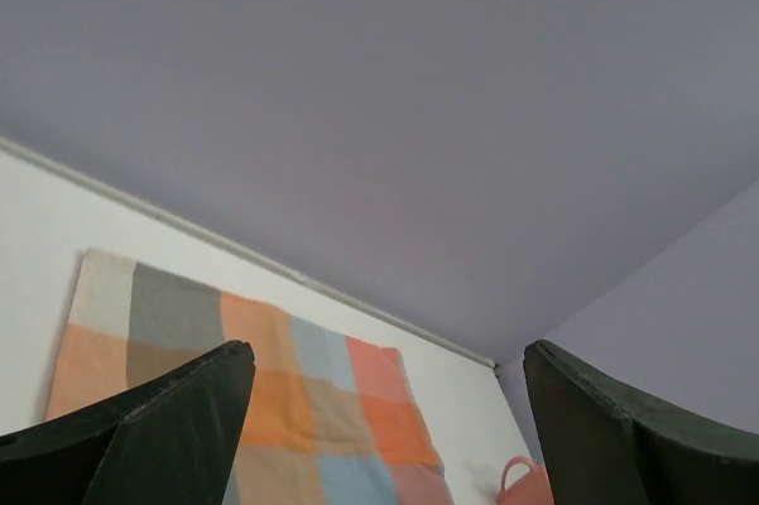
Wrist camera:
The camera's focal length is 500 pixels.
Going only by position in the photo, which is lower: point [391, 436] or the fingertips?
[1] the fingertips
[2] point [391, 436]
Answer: 2
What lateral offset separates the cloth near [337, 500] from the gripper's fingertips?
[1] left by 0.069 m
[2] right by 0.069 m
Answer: 1
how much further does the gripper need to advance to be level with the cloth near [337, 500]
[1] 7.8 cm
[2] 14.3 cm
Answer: 1
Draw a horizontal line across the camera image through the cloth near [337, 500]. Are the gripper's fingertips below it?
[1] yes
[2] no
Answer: 2
